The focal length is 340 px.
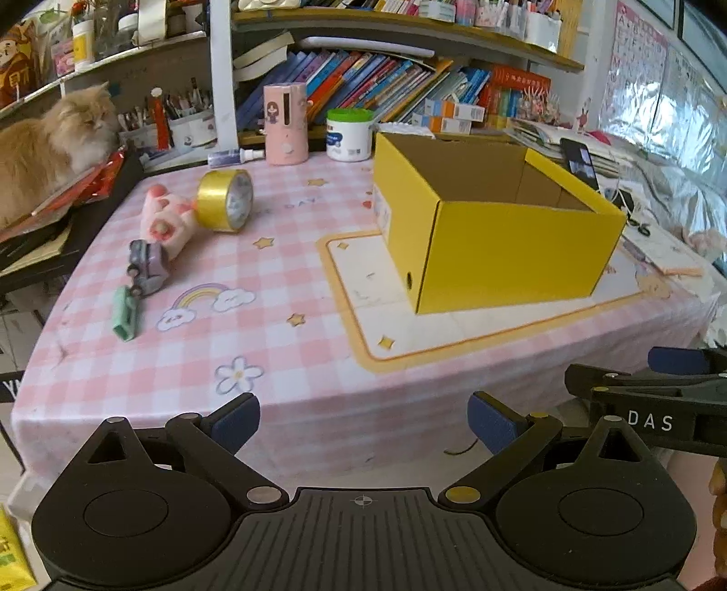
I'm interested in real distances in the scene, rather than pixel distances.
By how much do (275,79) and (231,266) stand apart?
53.5 cm

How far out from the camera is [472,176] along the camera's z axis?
1.478 ft

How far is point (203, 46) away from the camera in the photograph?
2.053ft

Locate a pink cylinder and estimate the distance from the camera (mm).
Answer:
(286, 122), 543 mm

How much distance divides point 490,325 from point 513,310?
0.040 m

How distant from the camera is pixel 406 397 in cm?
27.6

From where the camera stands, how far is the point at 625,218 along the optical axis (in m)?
0.282

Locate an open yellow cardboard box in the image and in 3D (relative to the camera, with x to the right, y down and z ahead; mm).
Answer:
(513,245), at (132, -61, 280)

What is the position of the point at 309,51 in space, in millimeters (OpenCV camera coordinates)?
(-127, -595, 596)

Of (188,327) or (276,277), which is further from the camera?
(276,277)

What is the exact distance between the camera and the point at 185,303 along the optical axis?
0.317 meters

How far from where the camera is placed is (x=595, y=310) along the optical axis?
1.133ft

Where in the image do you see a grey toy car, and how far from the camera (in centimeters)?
(148, 267), 29.4 centimeters

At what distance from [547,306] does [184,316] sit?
1.264 feet

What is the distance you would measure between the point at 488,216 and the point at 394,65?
643 millimetres

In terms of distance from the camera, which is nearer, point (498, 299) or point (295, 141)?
point (498, 299)

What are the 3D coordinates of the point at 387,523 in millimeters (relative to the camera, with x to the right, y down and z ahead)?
(4, 37, 52)

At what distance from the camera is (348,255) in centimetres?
38.7

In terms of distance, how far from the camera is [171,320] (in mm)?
299

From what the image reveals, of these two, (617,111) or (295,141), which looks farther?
(617,111)

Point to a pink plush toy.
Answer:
(167,221)

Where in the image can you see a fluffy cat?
(54, 136)
